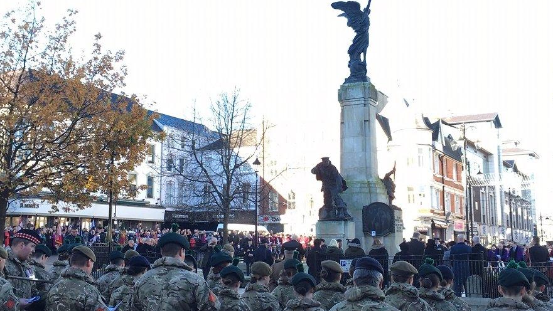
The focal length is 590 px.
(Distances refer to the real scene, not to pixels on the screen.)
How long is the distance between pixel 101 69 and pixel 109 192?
15.2 feet

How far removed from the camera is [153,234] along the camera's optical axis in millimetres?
32385

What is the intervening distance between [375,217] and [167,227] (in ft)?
135

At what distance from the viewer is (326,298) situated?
6.95 metres

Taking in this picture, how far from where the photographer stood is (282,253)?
89.0 feet

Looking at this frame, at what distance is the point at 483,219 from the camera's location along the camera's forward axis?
75565 mm

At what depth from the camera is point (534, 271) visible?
8.14m

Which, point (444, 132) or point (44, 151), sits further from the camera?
point (444, 132)

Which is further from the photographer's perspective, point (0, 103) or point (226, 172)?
point (226, 172)

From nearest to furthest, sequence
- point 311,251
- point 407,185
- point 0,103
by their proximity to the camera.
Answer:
1. point 311,251
2. point 0,103
3. point 407,185

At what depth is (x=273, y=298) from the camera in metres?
7.26

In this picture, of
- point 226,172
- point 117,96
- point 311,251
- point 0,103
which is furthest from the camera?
point 226,172

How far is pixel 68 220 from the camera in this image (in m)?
50.7

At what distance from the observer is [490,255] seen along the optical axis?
23521 mm

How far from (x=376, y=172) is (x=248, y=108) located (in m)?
19.0

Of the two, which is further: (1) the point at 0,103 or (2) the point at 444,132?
(2) the point at 444,132

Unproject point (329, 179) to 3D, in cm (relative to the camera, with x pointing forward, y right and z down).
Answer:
(1974, 176, 78)

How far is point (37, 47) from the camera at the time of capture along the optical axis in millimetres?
20918

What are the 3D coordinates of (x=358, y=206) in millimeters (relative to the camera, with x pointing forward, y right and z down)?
(20435, 2835, 1764)

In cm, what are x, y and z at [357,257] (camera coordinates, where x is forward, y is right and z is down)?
(1377, 188, 237)

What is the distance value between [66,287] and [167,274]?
4.58 feet

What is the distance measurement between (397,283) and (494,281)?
29.3 feet

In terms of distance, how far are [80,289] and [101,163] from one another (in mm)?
15284
